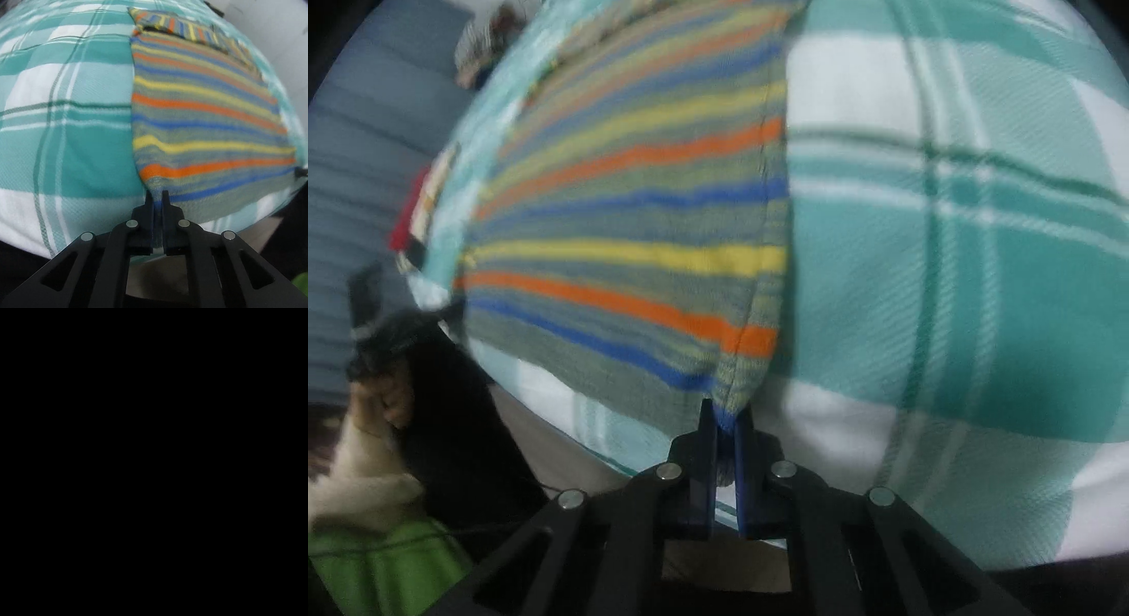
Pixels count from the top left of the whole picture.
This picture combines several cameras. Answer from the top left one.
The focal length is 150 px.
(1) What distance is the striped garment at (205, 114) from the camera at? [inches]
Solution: 6.9 inches
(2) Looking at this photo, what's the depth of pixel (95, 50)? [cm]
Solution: 17.5 centimetres
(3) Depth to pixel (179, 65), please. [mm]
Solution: 191 millimetres
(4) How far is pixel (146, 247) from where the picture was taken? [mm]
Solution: 64 millimetres
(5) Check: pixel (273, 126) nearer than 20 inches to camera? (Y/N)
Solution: Y
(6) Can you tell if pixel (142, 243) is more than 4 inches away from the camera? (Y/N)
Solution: N
